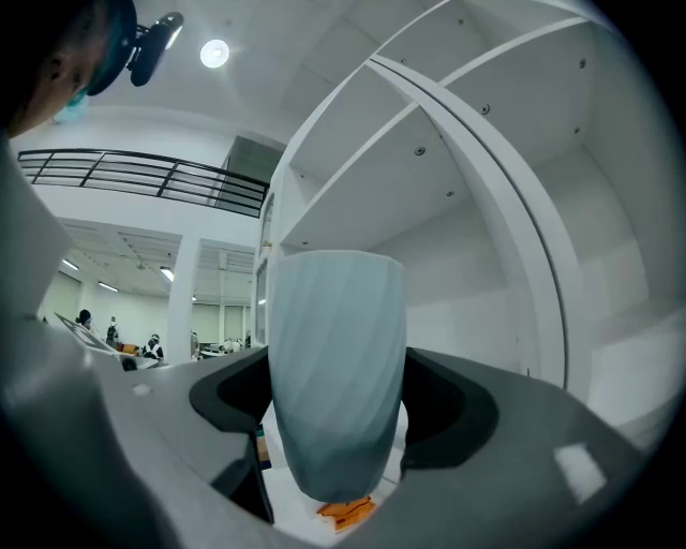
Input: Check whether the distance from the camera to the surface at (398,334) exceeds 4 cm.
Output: Yes
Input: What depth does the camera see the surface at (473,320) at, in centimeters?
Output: The camera is 24.2 cm from the surface at (473,320).
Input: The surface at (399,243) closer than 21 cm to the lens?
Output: No
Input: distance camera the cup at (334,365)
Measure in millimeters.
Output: 52 mm or so.
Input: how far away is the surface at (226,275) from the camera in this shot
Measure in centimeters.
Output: The camera is 273.3 cm from the surface at (226,275).
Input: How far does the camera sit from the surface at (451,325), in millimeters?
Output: It's 271 mm away.
